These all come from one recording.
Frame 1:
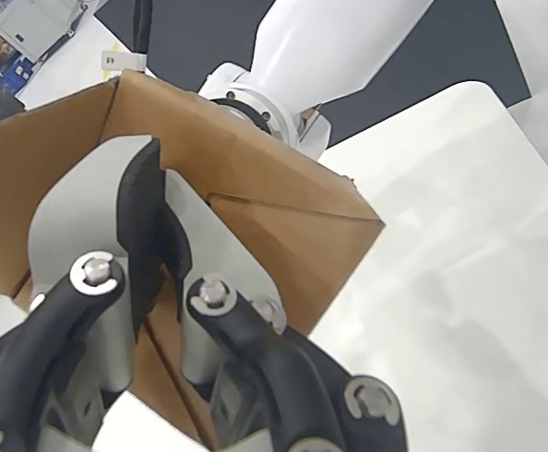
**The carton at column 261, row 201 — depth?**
12.2 cm

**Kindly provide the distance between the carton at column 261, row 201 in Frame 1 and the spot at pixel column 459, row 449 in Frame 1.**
33.8 cm

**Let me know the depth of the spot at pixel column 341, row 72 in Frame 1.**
31.5 cm

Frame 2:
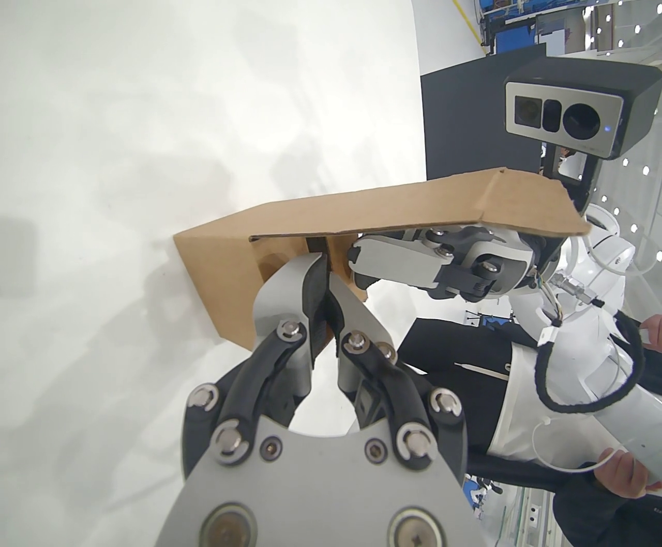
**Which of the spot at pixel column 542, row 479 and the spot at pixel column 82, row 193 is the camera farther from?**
The spot at pixel column 542, row 479

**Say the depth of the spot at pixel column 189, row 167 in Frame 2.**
15.9 cm

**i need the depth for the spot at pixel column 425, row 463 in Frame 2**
5.4 cm

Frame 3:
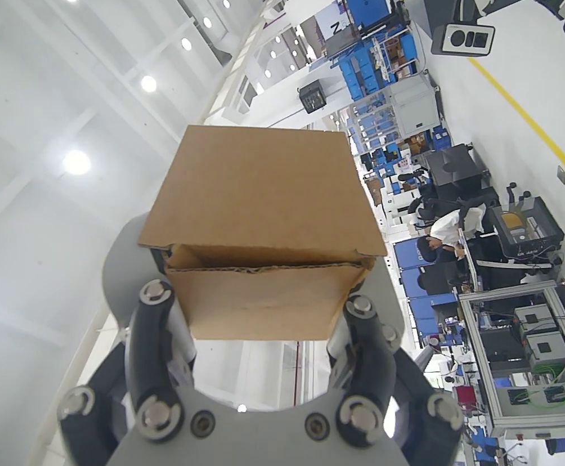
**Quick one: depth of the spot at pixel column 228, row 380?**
581.4 cm

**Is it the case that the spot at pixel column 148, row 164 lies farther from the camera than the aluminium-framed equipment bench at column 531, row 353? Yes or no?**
Yes

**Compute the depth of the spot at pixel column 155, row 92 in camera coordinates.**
625.1 cm

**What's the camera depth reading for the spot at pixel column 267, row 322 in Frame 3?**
12.2 cm

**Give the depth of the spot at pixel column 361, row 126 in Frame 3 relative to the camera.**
615.1 cm

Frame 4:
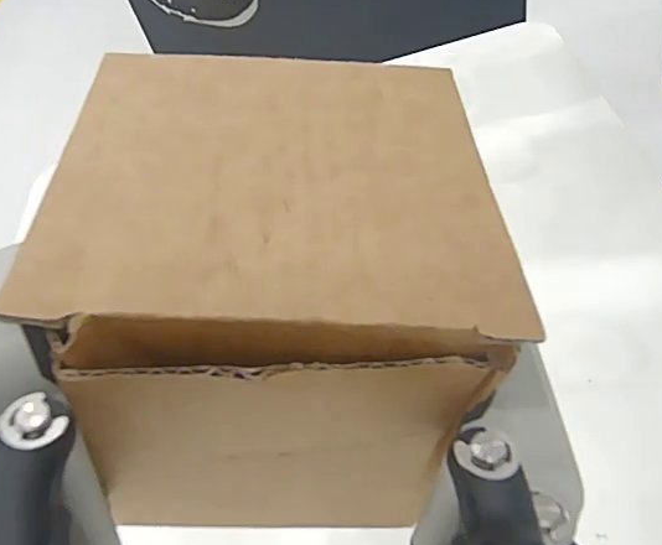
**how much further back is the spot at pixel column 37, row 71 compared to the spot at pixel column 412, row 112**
230.9 cm

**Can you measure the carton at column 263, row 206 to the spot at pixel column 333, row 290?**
2.3 cm

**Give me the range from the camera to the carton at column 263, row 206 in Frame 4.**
10.8 cm

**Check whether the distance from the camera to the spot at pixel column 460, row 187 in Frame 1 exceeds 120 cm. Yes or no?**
No

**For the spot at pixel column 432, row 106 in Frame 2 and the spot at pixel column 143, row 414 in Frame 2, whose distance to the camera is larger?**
The spot at pixel column 432, row 106 in Frame 2

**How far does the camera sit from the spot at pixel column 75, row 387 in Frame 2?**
12.2 cm

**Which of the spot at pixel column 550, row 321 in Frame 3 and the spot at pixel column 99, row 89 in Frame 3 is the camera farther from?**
The spot at pixel column 99, row 89 in Frame 3

